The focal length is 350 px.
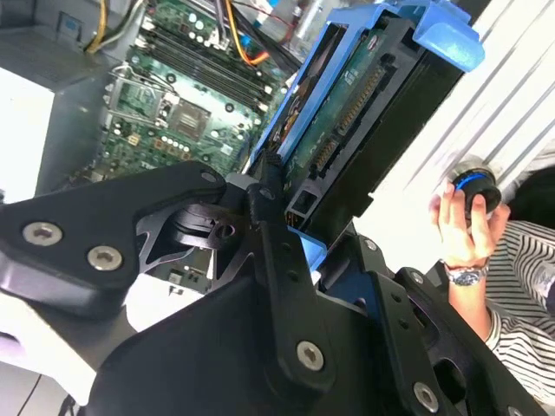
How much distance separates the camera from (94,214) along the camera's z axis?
74mm

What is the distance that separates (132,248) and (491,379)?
0.295ft

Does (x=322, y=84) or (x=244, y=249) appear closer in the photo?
(x=244, y=249)

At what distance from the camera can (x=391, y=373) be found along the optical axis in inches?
2.74

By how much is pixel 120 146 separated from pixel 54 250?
42.2 cm

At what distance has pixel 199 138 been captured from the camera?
1.438ft

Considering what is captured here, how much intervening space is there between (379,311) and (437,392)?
0.072 feet

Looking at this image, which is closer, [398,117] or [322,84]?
[398,117]

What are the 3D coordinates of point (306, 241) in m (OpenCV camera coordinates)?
(0.011, 0.012, 0.121)

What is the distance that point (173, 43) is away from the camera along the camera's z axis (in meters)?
0.378

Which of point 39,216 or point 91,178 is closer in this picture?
point 39,216

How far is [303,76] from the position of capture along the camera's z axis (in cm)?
18.4

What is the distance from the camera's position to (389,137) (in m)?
0.107

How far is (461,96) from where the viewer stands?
437mm

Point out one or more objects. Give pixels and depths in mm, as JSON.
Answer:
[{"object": "disk", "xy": [355, 130], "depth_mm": 110}]

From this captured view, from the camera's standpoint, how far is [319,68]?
163 mm

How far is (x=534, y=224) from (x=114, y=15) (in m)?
0.792

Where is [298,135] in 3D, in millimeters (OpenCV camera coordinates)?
(9, -29, 142)
